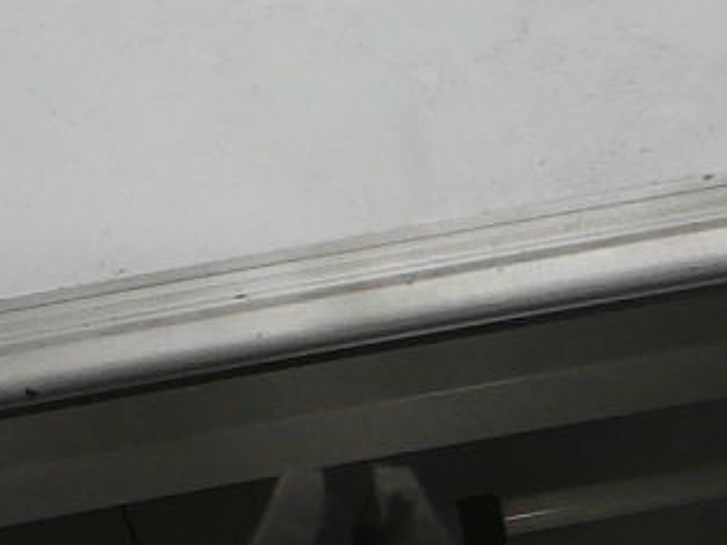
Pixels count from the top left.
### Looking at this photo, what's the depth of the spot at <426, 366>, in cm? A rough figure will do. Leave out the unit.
22

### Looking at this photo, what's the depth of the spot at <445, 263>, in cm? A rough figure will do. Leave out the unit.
22

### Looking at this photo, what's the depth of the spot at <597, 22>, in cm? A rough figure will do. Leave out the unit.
22

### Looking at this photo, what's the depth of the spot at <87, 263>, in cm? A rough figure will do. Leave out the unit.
22

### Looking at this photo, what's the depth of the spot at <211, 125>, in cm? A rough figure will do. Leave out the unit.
22

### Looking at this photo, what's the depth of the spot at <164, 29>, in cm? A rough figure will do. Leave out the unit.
22

